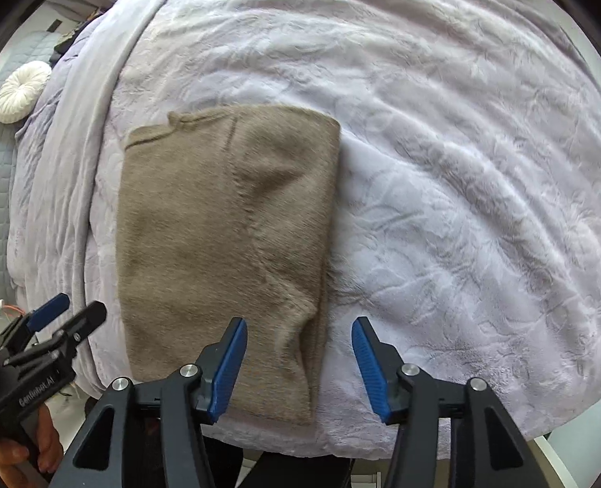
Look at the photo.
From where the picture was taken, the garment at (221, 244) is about 0.182 m away.
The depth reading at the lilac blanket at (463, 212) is 0.165 m.
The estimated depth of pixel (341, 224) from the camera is 0.189 m.
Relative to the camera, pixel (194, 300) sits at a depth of 0.177 m.
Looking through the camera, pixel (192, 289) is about 0.180 m away.
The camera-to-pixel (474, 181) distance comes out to 0.160 m.
